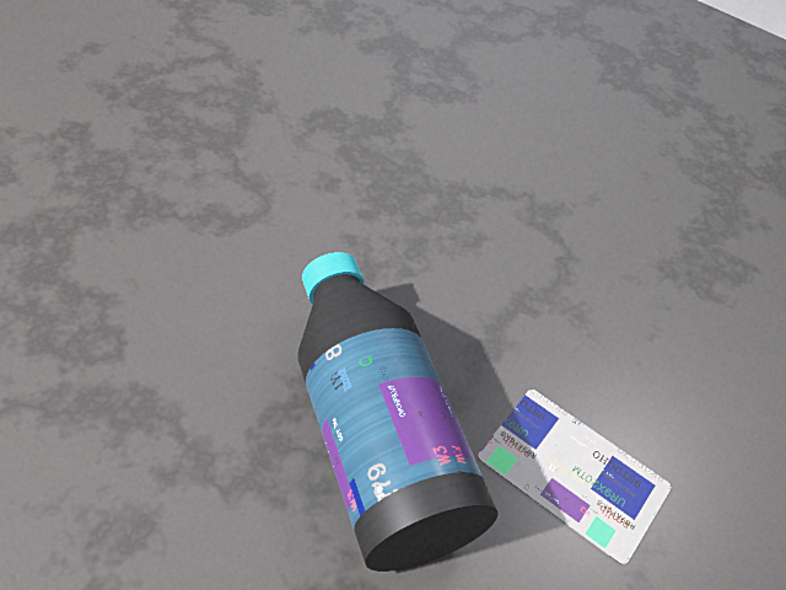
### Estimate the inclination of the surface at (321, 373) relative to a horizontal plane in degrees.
60

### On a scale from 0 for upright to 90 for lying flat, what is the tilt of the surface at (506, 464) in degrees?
90

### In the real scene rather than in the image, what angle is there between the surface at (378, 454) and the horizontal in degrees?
33

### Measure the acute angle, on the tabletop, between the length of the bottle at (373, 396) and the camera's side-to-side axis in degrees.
70

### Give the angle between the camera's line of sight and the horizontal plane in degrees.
51

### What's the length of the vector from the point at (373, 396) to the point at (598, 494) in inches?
5

